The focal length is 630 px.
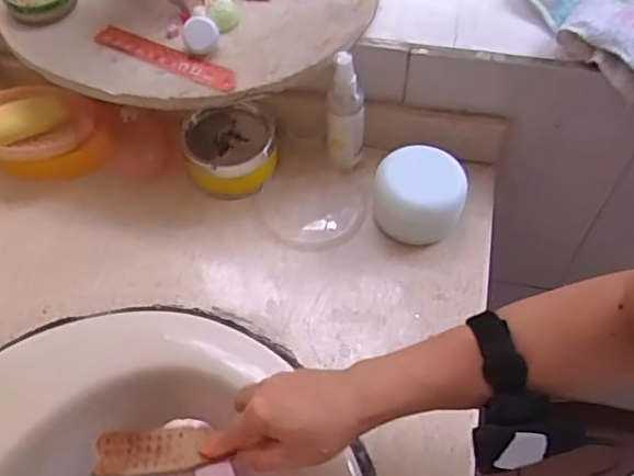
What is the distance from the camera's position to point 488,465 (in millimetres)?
408

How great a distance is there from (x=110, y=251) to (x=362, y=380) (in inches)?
12.92

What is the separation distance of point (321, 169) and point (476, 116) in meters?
0.17

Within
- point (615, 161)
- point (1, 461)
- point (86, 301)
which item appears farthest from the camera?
point (615, 161)

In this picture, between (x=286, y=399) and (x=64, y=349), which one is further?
(x=64, y=349)

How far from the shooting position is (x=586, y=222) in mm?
793

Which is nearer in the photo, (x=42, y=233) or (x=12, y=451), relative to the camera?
(x=12, y=451)

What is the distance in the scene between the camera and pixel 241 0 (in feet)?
2.10

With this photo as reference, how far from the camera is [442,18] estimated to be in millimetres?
670

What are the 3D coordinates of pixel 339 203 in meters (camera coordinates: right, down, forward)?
(0.024, -0.037, 0.671)

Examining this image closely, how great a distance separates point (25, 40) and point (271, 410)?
0.43 m

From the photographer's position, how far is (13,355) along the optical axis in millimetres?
584

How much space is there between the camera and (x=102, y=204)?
2.199 ft

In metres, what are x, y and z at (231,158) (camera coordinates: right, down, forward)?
(-0.089, -0.083, 0.660)

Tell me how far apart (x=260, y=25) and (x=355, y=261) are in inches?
9.97

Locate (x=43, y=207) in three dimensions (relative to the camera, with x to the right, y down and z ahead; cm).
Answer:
(-29.4, -3.2, 67.8)

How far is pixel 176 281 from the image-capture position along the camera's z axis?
2.070 feet

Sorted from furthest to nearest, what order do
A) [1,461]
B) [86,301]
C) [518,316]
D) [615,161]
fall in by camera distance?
[615,161]
[86,301]
[1,461]
[518,316]

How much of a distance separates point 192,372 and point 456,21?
445mm

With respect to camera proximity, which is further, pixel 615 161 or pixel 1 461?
pixel 615 161

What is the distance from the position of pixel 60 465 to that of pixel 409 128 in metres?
0.48

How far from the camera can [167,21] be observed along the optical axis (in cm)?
62.6

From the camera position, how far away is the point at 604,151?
68.6 centimetres
